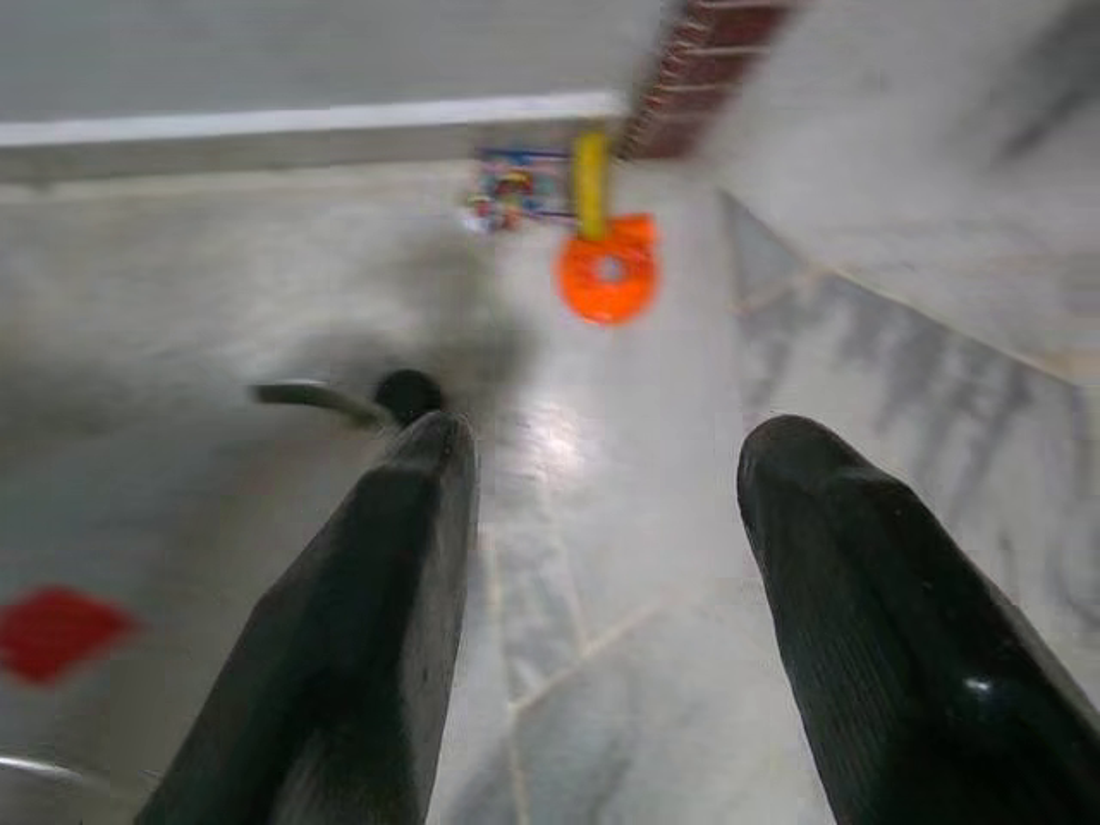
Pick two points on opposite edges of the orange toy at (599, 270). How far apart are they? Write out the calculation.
True size ≈ 8.7 cm
Endpoints: (559, 272), (655, 268)
Apparent size = √((655 − 559)² + (272 − 268)²) = 96 px
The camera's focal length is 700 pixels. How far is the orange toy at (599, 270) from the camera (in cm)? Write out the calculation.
Depth = focal length × true size ÷ apparent size = 700 × 8.7 ÷ 96 = 63.4 cm
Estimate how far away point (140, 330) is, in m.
0.62
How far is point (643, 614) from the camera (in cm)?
65.3
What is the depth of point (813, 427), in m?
0.09
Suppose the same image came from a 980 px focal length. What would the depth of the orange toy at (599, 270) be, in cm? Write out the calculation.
Depth = focal length × true size ÷ apparent size = 980 × 8.7 ÷ 96 = 88.8 cm
